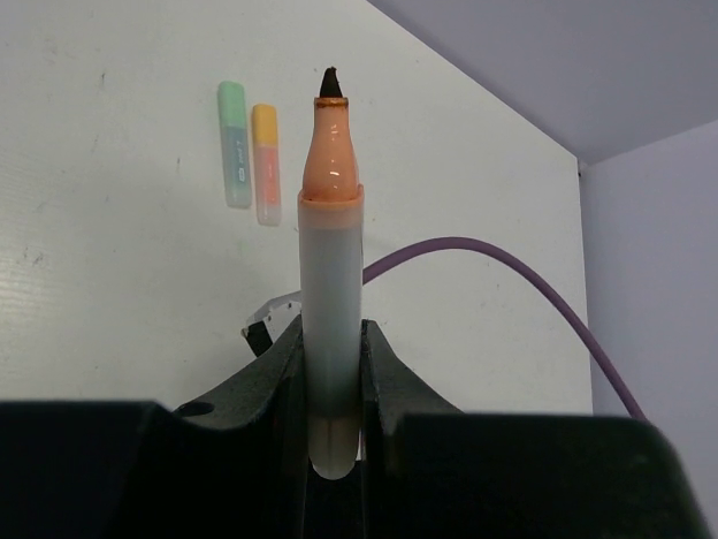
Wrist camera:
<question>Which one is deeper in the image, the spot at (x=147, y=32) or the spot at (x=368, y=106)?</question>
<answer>the spot at (x=368, y=106)</answer>
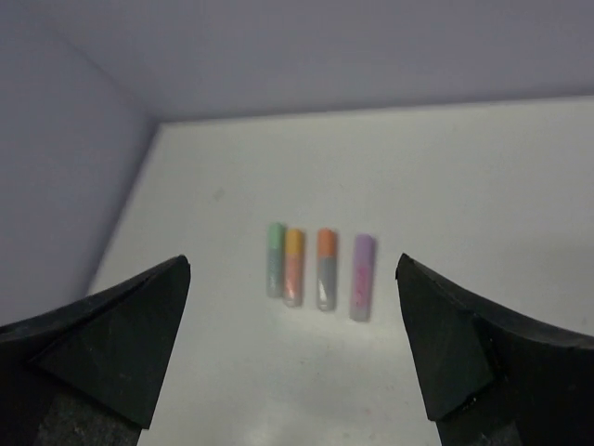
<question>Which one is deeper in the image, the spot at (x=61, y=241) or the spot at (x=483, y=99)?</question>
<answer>the spot at (x=61, y=241)</answer>
